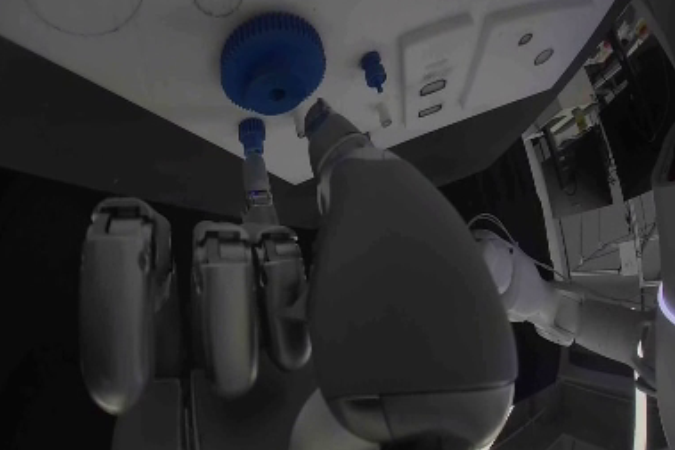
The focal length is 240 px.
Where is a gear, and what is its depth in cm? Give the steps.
Location: (273, 61)
Opposite edges: (272, 11), (272, 114)
Size in the image = 114 - 11 = 103 px
Physical size ~ 4.9 cm
Distance from the camera = focal length * physical size / size in the image = 240 * 4.9 / 103 = 11.4 cm
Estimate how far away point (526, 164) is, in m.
1.17
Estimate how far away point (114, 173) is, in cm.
19.1
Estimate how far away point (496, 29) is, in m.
0.12
